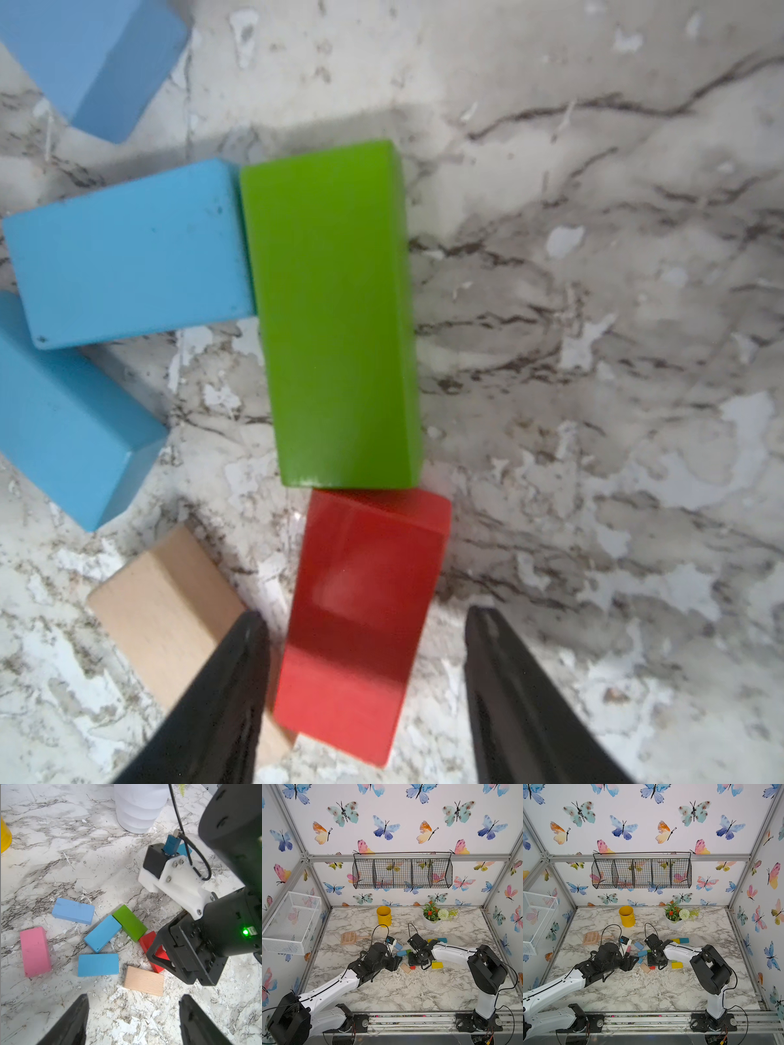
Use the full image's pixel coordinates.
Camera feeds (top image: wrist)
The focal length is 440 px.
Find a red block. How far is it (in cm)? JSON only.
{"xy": [365, 563], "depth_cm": 9.0}
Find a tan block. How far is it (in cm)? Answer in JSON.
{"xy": [162, 605], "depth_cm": 10.9}
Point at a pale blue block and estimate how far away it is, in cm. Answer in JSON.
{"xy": [94, 54], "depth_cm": 8.4}
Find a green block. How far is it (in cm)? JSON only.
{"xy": [332, 311], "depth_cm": 8.3}
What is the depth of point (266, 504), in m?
0.113
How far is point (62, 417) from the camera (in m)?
0.105
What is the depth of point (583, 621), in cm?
9.9
